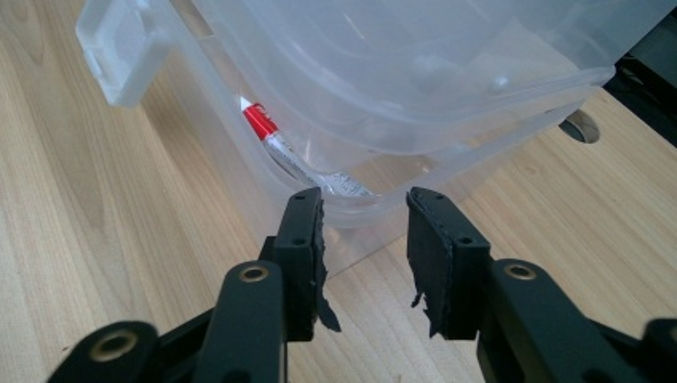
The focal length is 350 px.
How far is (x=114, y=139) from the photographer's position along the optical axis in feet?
0.733

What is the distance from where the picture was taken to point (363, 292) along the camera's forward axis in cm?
20.5

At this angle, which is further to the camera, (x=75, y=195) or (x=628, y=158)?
(x=628, y=158)

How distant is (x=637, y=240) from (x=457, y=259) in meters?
0.290

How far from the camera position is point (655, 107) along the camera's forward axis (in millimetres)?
1569

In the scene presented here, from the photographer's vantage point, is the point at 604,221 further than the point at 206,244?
Yes

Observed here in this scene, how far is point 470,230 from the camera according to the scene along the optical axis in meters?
0.079

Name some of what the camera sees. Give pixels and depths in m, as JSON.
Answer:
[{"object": "red-capped tube", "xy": [275, 144], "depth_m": 0.224}]

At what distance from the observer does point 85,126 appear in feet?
0.736

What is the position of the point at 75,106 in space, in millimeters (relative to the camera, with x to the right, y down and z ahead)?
(-175, -57, 231)

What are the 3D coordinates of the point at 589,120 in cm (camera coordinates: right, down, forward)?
(25.0, -7.1, 34.2)

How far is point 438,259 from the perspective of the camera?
80 mm

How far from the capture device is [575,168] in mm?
301

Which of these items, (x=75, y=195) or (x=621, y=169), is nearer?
(x=75, y=195)

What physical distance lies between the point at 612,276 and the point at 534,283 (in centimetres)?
24.8

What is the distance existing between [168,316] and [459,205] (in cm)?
20.0

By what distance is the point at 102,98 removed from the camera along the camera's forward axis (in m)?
0.238

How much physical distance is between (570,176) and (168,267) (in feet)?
1.032
